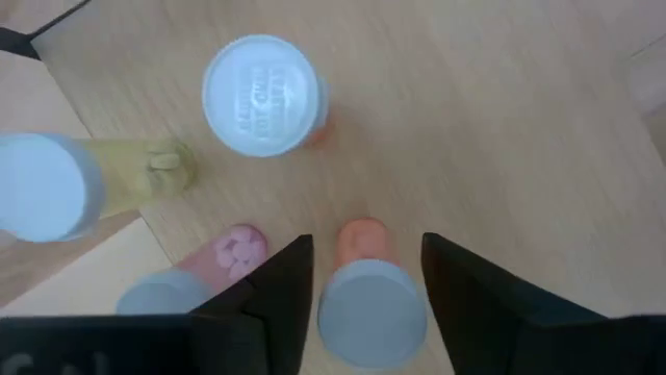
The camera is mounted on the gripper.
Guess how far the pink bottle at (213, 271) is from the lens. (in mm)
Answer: It's about 94 mm away.
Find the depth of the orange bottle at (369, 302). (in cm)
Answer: 7.6 cm or so.
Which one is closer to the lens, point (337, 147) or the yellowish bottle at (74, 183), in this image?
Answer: I'd say the yellowish bottle at (74, 183).
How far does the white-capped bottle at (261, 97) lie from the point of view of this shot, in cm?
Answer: Somewhere near 6.9 cm.
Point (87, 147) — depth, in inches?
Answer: 3.3 in from the camera.
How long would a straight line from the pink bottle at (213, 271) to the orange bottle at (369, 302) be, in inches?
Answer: It's about 1.8 in.
